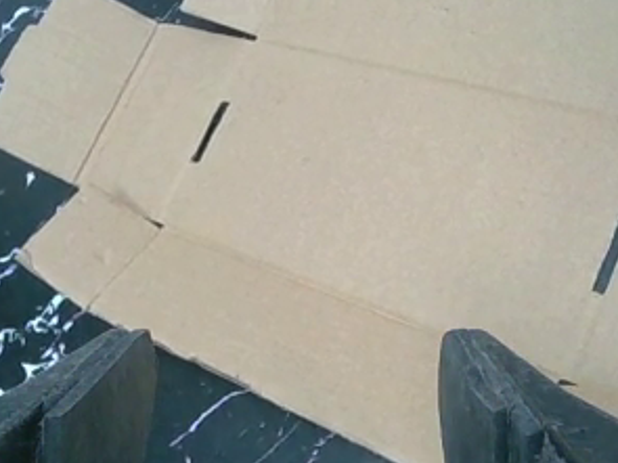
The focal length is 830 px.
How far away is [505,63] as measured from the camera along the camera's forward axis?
0.30 meters

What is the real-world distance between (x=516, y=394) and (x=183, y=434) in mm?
225

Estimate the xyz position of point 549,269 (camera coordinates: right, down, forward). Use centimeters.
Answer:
(8.0, 1.3, 27.1)

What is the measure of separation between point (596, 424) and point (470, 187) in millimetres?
204

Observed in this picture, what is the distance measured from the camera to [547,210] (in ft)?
0.91

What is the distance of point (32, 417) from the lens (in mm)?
98

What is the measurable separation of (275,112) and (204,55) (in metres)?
0.05

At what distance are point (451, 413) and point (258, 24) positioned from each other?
0.26m

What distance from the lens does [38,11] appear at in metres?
0.44

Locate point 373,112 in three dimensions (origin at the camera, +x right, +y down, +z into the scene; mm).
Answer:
(26, -47, 323)

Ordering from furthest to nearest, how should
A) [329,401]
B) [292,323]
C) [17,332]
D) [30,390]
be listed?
[17,332], [292,323], [329,401], [30,390]

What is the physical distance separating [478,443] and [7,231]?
0.32 m

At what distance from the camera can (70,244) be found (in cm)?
34.1

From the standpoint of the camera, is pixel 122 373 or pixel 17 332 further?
pixel 17 332

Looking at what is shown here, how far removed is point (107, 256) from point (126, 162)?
0.175 ft

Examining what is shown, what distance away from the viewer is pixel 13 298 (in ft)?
1.23

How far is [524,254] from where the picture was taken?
0.906 feet

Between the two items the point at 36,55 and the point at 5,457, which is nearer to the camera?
the point at 5,457

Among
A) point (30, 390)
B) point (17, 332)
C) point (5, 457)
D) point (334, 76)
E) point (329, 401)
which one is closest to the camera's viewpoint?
point (5, 457)

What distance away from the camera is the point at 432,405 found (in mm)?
264

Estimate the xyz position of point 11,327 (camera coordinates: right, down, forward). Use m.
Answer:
(-0.132, 0.043, 0.369)

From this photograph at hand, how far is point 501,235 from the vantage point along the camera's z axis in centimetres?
28.2

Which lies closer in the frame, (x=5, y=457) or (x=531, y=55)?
(x=5, y=457)
